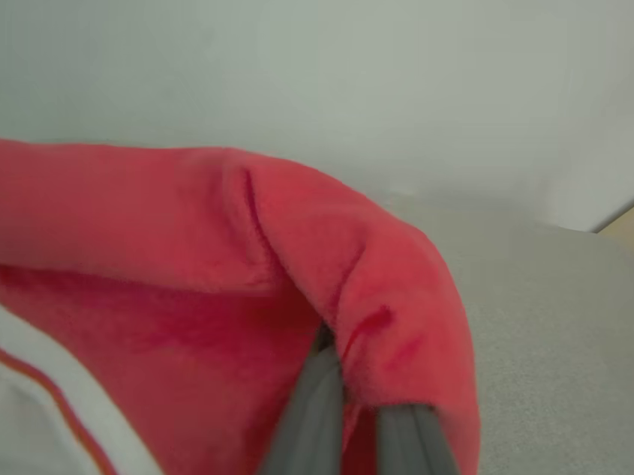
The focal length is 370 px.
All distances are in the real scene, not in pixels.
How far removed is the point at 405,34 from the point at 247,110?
230 millimetres

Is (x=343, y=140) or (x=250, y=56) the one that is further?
(x=343, y=140)

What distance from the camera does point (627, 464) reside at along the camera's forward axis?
23.0 cm

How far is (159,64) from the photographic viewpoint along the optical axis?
472 millimetres

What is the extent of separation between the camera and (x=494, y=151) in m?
0.640

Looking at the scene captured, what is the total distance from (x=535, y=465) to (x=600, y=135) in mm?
673

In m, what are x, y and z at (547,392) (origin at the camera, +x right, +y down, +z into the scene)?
(0.181, 0.122, 0.256)

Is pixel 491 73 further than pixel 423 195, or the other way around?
pixel 423 195

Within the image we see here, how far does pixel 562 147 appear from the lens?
0.650 m

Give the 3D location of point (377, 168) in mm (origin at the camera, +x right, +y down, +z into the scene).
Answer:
(105, -118, 638)

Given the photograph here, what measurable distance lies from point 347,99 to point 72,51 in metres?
0.325

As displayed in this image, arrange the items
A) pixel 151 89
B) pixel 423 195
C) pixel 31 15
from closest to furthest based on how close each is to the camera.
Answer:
pixel 31 15 → pixel 151 89 → pixel 423 195

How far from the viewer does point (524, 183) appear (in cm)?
70.9

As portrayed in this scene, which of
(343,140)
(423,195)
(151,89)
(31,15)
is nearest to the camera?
(31,15)

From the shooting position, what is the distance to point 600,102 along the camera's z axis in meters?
0.582

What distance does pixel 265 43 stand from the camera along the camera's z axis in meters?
0.468

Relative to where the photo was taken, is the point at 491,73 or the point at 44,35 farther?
the point at 491,73

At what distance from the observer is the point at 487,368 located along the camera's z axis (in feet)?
0.833

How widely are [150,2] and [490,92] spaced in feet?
1.502

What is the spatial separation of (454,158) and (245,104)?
1.183ft

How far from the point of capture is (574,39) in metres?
0.497

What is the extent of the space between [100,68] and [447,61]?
1.425ft

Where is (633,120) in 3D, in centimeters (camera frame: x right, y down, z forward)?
(58.7, -22.3, 61.9)
